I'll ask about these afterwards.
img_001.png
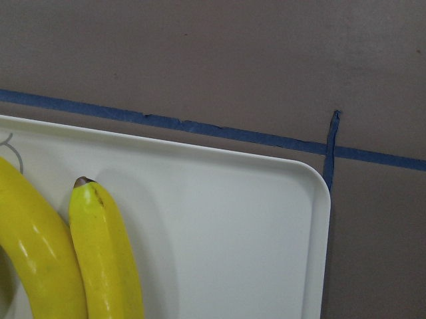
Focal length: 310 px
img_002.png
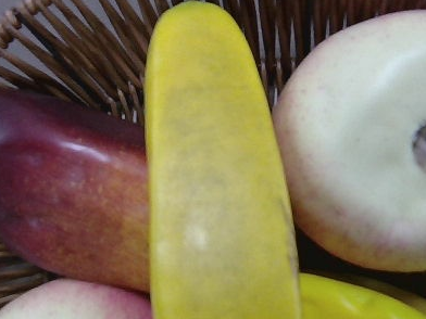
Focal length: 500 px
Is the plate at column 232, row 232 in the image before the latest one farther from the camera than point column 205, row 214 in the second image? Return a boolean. True
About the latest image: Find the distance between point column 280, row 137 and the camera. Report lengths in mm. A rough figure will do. 147
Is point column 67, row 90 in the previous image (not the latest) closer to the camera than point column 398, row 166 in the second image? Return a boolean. False
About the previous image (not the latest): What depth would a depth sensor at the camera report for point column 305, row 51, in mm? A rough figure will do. 284
